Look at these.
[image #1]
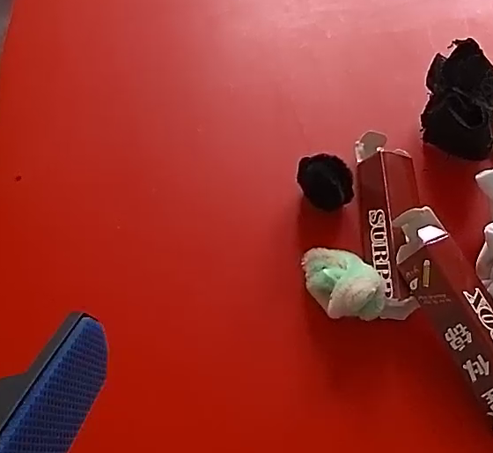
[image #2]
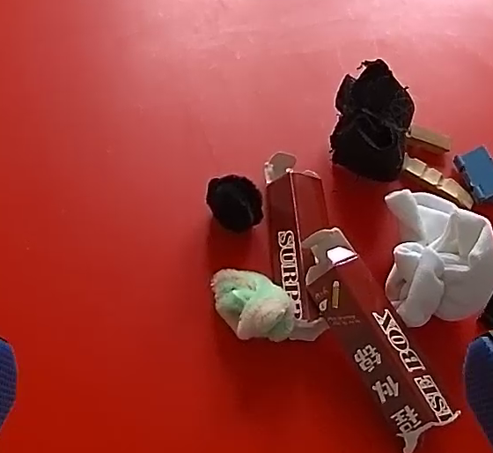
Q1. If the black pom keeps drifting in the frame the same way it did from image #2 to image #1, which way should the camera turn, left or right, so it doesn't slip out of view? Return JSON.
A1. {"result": "right"}

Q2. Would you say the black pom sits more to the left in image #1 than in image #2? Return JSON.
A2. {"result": "no"}

